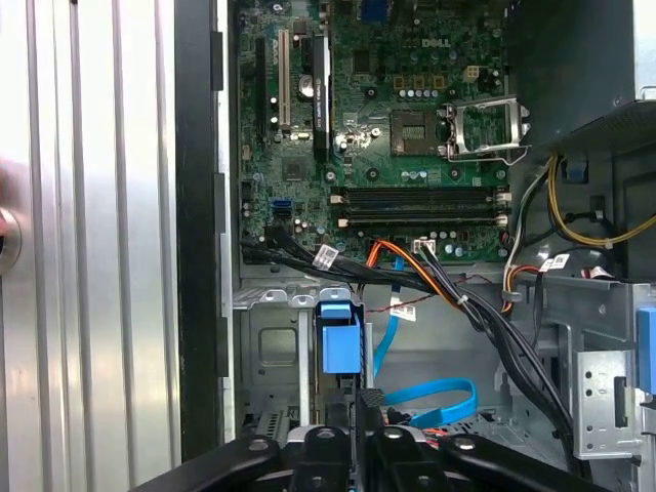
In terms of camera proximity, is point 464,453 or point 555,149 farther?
point 555,149

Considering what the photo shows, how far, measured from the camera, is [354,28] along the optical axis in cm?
37.1

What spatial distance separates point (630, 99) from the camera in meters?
0.235

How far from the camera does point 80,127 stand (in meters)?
0.383

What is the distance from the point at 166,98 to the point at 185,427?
30.6 cm

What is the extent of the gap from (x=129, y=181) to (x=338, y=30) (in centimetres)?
24.1

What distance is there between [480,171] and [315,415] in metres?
0.262

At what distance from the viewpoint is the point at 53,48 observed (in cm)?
38.4

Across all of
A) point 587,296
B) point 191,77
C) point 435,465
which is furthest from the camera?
point 587,296

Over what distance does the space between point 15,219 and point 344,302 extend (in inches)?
13.56

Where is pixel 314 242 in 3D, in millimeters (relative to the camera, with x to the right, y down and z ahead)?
(-10, -7, 367)

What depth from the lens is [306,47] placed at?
0.360 metres

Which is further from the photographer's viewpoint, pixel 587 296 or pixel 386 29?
pixel 386 29

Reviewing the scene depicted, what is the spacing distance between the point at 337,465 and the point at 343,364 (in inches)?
5.35

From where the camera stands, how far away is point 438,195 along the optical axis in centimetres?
36.4

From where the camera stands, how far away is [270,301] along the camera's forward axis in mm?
225

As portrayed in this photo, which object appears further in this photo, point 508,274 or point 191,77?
point 508,274

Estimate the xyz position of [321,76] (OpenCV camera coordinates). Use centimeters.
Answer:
(-0.3, -12.9, 29.9)

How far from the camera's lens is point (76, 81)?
0.384m

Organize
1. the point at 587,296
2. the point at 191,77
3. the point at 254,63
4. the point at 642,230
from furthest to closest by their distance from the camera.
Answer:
the point at 254,63
the point at 642,230
the point at 587,296
the point at 191,77

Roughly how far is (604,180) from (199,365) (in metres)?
0.395

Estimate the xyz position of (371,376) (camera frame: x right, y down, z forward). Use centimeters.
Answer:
(2.7, 7.4, 23.9)

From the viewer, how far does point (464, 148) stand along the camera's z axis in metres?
0.363
